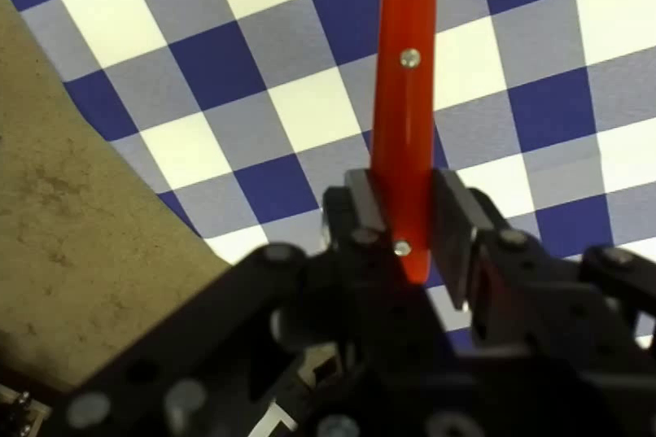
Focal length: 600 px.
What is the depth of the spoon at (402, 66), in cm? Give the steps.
Real span ≈ 1.5 cm
Edge pixels: (376, 66), (433, 67)
Apparent span = √((433 - 376)² + (67 - 66)²) = 57 px
Distance = focal length · real span / apparent span = 600 · 1.5 / 57 = 15.8 cm
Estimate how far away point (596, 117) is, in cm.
32.5
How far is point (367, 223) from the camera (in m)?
0.138
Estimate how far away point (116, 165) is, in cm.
125.5
